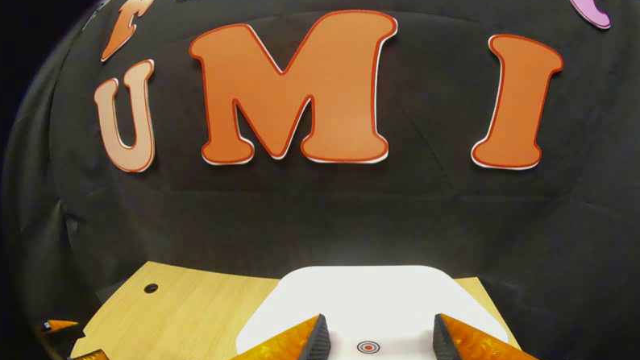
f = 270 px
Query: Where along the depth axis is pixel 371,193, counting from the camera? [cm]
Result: 45.2 cm.
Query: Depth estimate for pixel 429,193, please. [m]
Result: Maybe 0.433 m.
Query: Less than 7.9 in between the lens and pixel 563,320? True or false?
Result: False.
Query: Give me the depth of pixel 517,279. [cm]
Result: I'd estimate 48.3 cm.
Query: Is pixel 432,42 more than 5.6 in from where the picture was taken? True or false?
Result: True.
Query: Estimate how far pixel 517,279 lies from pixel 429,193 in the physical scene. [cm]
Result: Best guess: 41.9 cm.
